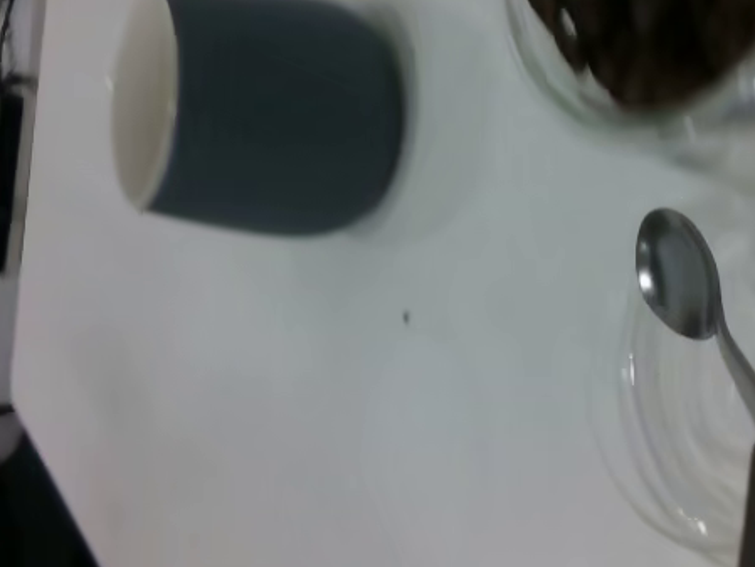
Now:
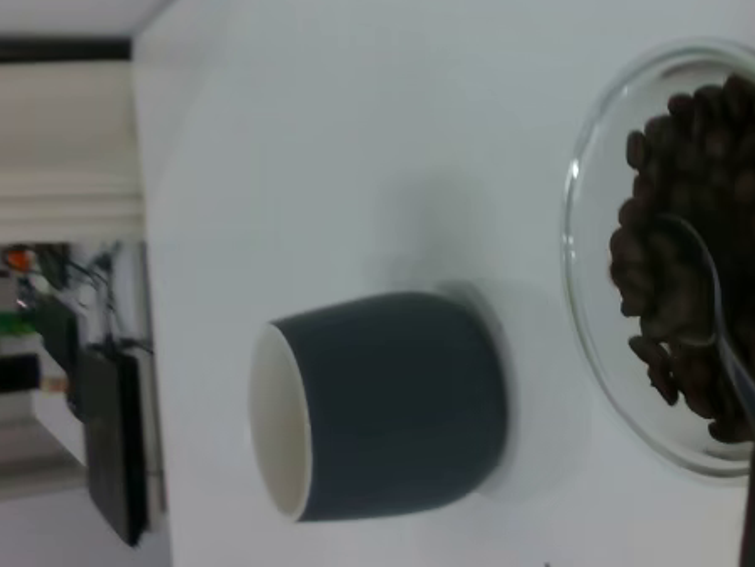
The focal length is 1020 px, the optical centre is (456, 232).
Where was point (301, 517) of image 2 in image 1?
[148, 205]
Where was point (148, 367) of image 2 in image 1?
[31, 107]
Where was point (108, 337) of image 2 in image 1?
out of view
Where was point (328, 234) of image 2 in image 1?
out of view
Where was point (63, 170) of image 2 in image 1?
out of view
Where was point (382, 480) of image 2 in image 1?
[247, 182]
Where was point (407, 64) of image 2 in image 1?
out of view
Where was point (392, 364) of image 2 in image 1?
[284, 60]
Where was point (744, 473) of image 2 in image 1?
[661, 137]
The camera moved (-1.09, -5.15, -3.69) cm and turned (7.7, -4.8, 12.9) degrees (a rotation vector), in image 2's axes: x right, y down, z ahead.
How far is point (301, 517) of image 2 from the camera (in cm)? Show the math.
In image 1: (148, 205)
Lens distortion: small
Without the rotation = (148, 205) rotated by (-7.7, 4.8, -12.9) degrees = (253, 400)
Disparity in y = 400 - 517 = -117 px
Pixels from centre = 400 - 232 = 168 px
Depth = (focal length * move down - pixels from centre * move ahead) / disparity = (1020 * (-5.15) - 168 * (-3.69)) / (-117) = (-5253 - (-619.92)) / (-117) = -4633.08 / (-117) = 39.6 cm
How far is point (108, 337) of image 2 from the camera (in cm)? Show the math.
In image 1: out of view, so can't triangulate
Depth ≈ 153.2 cm
